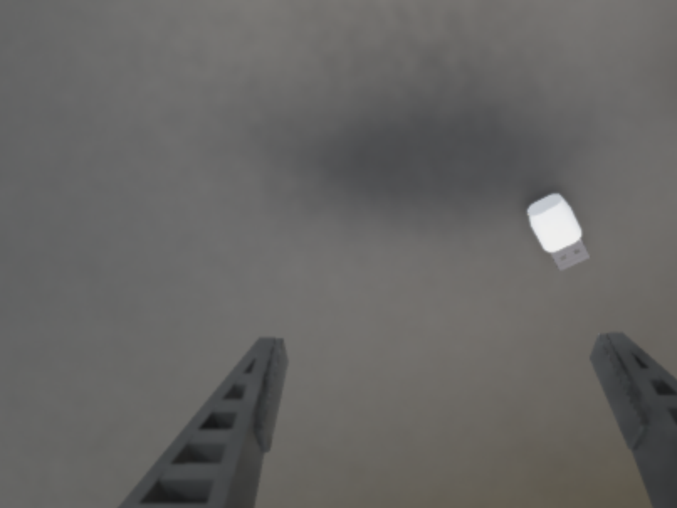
1. Tell the distance of the fingers tips to the plug at (558, 231). Use a full sentence.
The distance from the fingertips to the plug at (558, 231) is 8.4 centimeters.
2. Does the point at (5, 264) lie on the left-hand or right-hand side of the gripper? Use a full sentence.
Relative to my fingers, the point at (5, 264) is on my left.
